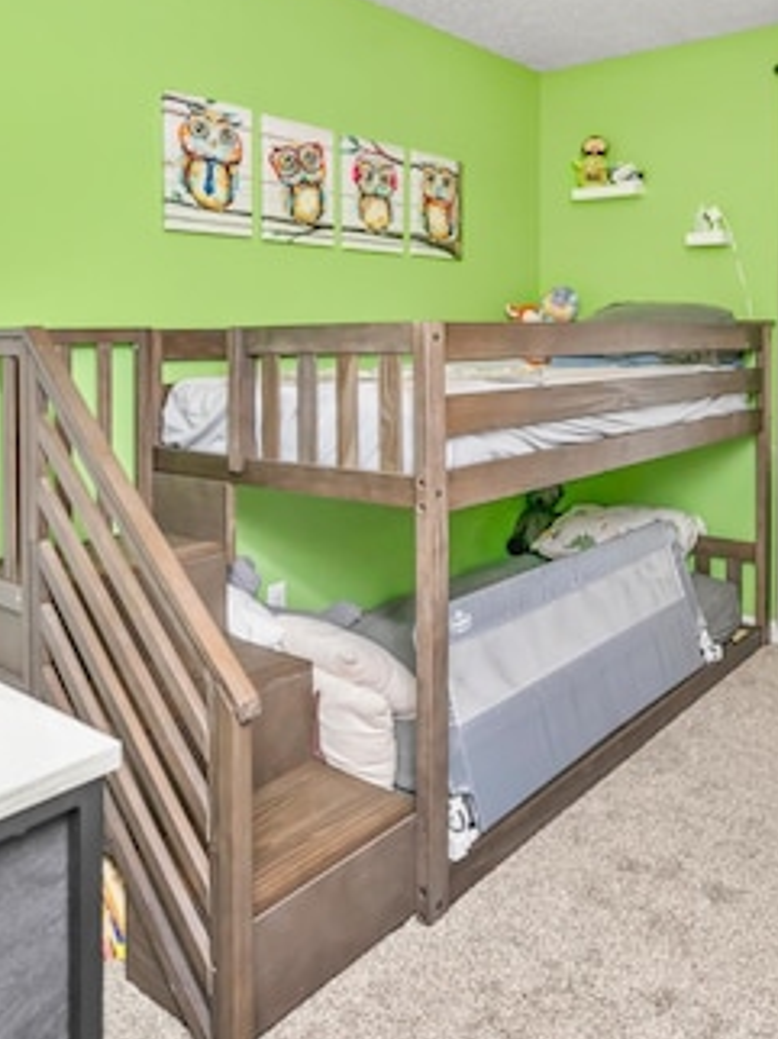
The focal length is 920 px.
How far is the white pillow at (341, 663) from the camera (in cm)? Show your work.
Edge pixels: (277, 617), (416, 696)
True size ≈ 38.7 cm
Size in the image = sqrt((416 - 277)^2 + (696 - 617)^2) = 160 px
Distance from the camera = focal length * true size / size in the image = 920 * 38.7 / 160 = 222.5 cm
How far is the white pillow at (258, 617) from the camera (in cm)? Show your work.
Edge pixels: (229, 584), (280, 647)
True size ≈ 20.7 cm
Size in the image = sqrt((280 - 229)^2 + (647 - 584)^2) = 81 px
Distance from the camera = focal length * true size / size in the image = 920 * 20.7 / 81 = 235.1 cm
